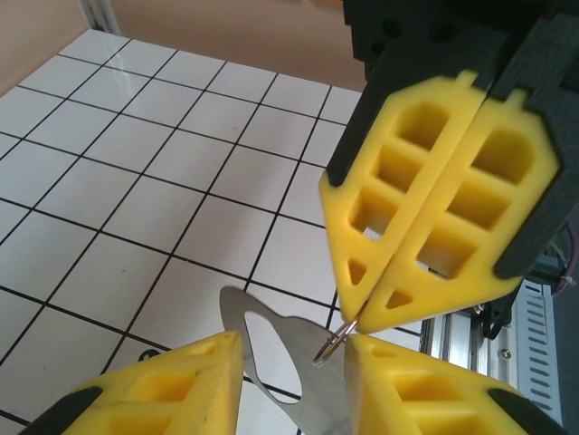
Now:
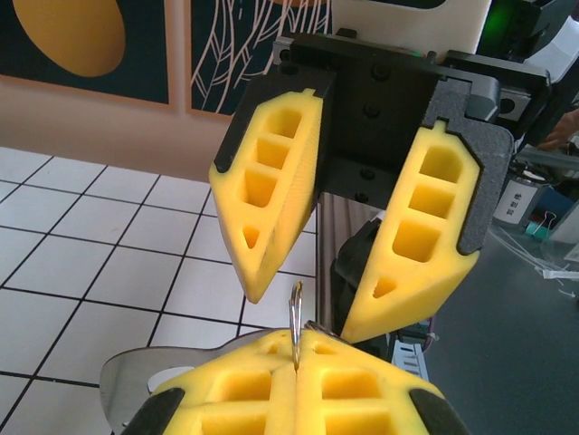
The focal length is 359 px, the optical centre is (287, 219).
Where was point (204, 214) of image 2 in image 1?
[321, 118]
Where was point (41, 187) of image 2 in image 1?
[168, 81]
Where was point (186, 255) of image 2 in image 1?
[302, 160]
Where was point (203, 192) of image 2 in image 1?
[321, 93]
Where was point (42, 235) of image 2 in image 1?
[172, 129]
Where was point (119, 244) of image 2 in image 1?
[239, 143]
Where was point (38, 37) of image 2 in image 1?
out of view
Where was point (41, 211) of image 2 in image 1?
[169, 106]
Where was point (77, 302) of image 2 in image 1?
[202, 196]
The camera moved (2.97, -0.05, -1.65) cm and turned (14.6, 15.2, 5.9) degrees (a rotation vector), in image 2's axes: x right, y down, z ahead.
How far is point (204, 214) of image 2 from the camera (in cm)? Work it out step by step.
Same point in image 1: (321, 118)
Lens distortion: small
Corrected for the turn = (321, 118) rotated by (-14.6, -15.2, -5.9) degrees = (220, 214)
Parallax in x = 220 - 204 = 16 px
Pixels from centre = 220 - 287 = -67 px
Depth = (focal length * move right - pixels from centre * move ahead) / parallax = (359 * 2.97 - (-67) * (-1.65)) / 16 = (1066.23 - 110.55) / 16 = 955.68 / 16 = 59.7 cm
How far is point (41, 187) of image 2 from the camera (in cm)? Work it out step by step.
Same point in image 1: (168, 81)
Lens distortion: small
Corrected for the turn = (168, 81) rotated by (-14.6, -15.2, -5.9) degrees = (50, 186)
Parallax in x = 50 - 41 = 9 px, too small to triangulate
Estimated depth: about 59.3 cm
